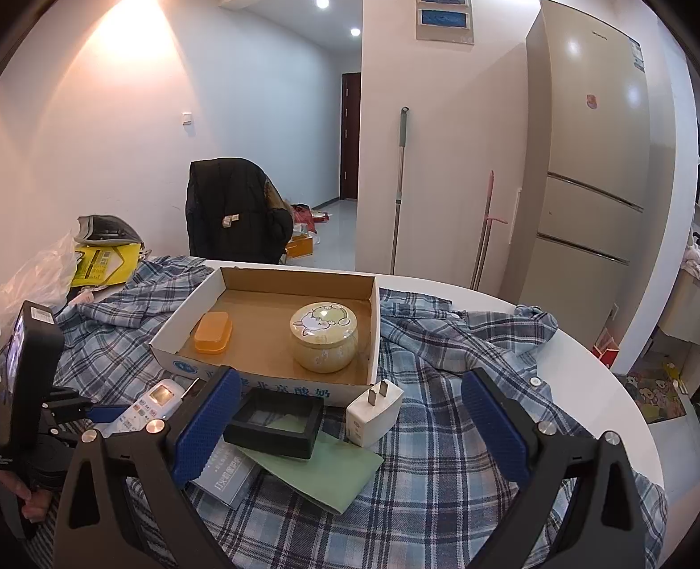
Depth comparison between the spot at pixel (x=298, y=135) and the spot at pixel (x=377, y=492): which is farther? the spot at pixel (x=298, y=135)
Estimate depth: the spot at pixel (x=400, y=413). A rough figure will do. Don't use digits. twenty-three centimetres
I want the one farther from the camera, the spot at pixel (x=439, y=285) or the spot at pixel (x=417, y=133). the spot at pixel (x=417, y=133)
Tell me the distance from the viewpoint to the spot at pixel (x=409, y=414). A rough figure will do. Don't use digits. twenty-three centimetres
the depth at the spot at pixel (x=303, y=136)? A rough figure will do. Don't use digits. three hundred one centimetres
What is the direct line distance between the spot at pixel (x=409, y=414) and the spot at pixel (x=417, y=133)? A rough figure will do. Don't use digits. one hundred forty-seven centimetres
